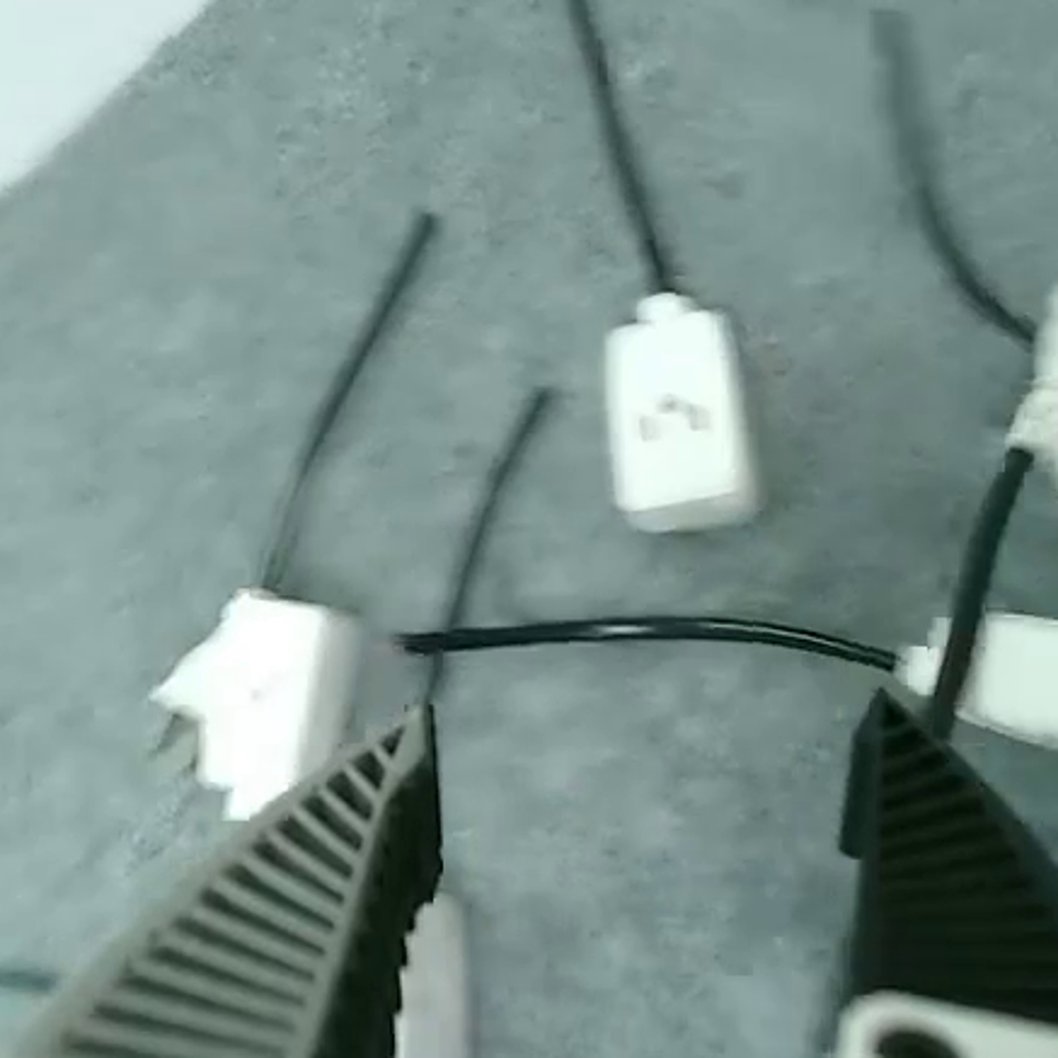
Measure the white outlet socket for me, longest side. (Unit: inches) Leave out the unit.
2.4
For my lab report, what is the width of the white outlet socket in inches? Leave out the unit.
1.3
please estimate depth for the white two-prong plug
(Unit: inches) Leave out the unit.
11.0
